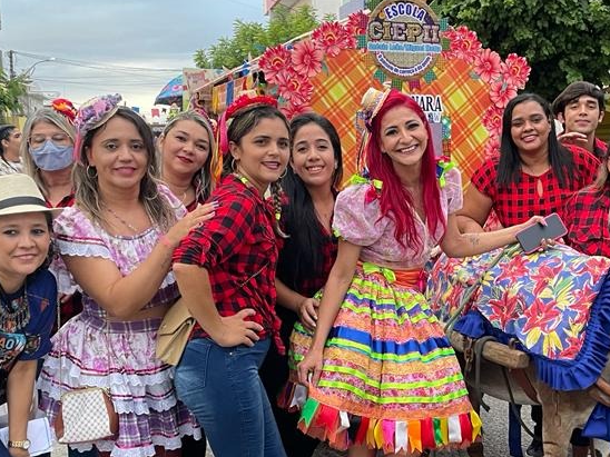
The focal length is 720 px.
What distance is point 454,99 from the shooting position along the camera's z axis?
563cm

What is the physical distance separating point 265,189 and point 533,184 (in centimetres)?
166

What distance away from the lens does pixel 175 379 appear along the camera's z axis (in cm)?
267

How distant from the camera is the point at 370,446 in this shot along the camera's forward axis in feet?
9.44

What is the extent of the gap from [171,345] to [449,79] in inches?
146

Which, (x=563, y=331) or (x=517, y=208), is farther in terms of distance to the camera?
(x=517, y=208)

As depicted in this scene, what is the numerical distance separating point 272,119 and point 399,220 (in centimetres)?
63

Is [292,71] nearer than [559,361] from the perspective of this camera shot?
No

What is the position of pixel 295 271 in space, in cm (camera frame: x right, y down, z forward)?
(-4, 19, 321)

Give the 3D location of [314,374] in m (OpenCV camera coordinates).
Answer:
(0.04, 0.58, 2.85)

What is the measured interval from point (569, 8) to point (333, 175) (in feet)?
25.0

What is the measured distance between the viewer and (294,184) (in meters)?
3.31

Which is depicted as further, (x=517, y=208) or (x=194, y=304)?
(x=517, y=208)

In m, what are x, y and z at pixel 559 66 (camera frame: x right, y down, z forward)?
(3.60, -2.30, 10.05)

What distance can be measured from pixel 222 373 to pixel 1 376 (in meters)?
0.81

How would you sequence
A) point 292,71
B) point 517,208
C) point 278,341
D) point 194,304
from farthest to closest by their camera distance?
point 292,71 → point 517,208 → point 278,341 → point 194,304

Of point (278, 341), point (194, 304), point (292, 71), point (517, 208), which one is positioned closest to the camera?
point (194, 304)

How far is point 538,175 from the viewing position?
12.5 ft

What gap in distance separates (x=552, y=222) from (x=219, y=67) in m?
33.0

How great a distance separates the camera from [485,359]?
3.15m

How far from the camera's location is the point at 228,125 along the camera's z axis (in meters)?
2.90

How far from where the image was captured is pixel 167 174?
3.93 meters

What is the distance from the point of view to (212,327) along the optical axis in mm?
2524
